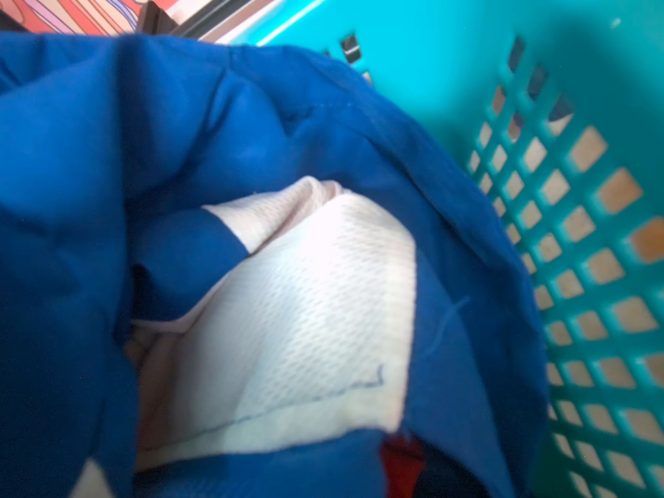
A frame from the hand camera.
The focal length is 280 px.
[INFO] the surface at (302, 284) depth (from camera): 7.5 cm
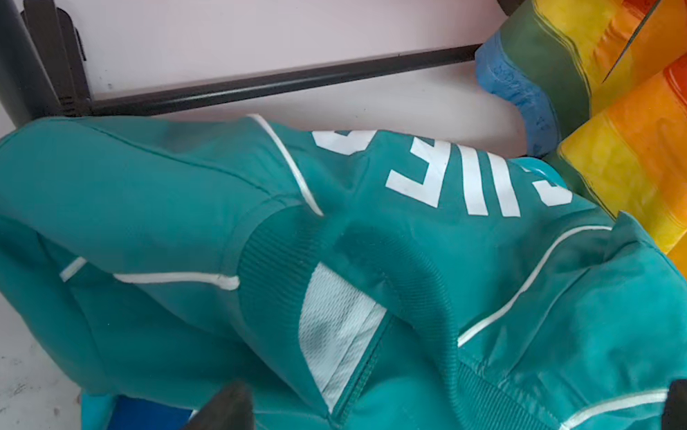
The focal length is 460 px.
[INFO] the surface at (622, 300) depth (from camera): 20.1 cm
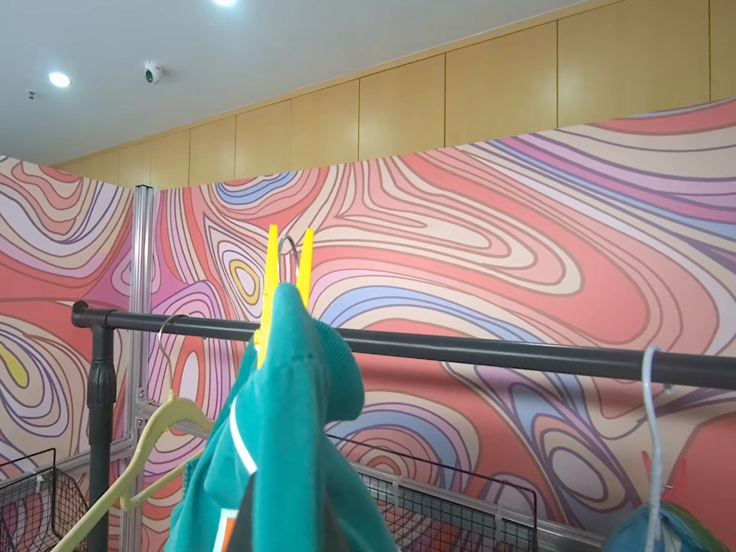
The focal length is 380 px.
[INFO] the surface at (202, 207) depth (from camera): 78.7 cm
